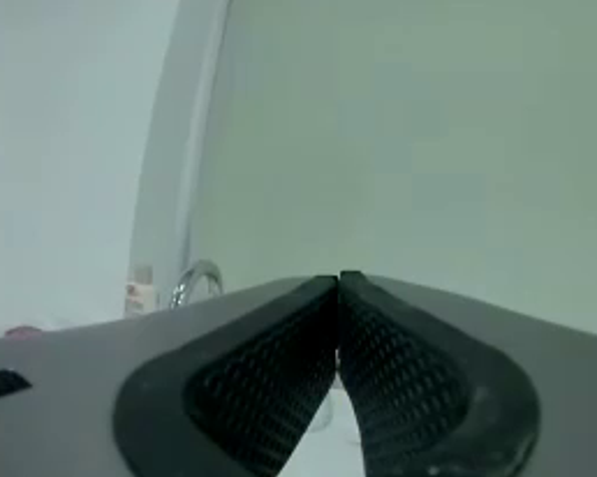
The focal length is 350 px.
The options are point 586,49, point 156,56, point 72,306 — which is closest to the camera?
point 586,49

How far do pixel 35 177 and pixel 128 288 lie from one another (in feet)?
1.804

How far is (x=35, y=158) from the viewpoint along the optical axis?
88.1 cm

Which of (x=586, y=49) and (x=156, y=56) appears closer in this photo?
(x=586, y=49)

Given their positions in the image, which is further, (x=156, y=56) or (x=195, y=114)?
(x=195, y=114)

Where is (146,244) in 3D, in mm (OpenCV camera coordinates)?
(-329, 25, 775)

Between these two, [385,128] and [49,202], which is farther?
[49,202]

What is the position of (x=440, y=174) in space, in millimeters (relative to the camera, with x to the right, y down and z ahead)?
(278, -112, 648)

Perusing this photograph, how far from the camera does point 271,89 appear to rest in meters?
0.769

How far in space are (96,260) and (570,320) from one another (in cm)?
96.7

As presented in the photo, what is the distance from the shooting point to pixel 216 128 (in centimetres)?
82.7

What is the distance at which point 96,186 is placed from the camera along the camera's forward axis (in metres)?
0.775

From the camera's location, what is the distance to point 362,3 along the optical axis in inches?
26.64

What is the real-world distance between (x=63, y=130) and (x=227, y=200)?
1.624ft

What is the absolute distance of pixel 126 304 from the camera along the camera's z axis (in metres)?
0.624

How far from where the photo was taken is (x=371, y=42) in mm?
677

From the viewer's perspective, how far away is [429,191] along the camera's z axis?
658 mm

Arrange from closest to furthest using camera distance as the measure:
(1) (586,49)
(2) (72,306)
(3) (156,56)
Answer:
(1) (586,49)
(3) (156,56)
(2) (72,306)

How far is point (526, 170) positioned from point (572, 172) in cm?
9.4

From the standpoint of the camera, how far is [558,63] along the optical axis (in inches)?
21.23

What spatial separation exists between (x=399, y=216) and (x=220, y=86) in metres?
0.539

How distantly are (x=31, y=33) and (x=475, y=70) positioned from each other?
142.5cm

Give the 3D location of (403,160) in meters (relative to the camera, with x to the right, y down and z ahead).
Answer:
(0.210, -0.147, 0.672)
